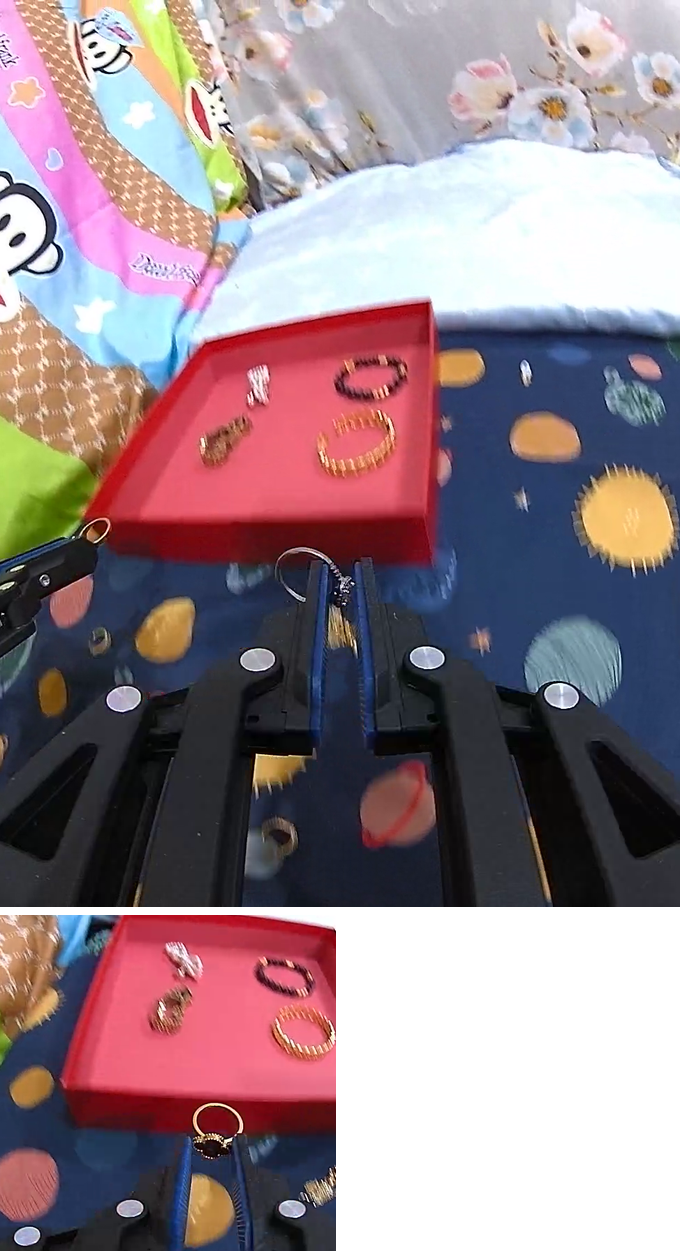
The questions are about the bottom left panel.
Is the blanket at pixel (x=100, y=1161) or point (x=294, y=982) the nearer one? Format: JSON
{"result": "blanket at pixel (x=100, y=1161)"}

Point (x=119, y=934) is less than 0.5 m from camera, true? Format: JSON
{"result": true}

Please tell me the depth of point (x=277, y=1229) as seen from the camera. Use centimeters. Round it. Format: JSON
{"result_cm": 7}

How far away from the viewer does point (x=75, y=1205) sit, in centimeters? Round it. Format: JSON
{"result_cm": 19}

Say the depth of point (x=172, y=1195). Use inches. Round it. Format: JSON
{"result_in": 3}

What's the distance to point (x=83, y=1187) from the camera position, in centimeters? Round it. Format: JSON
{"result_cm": 20}

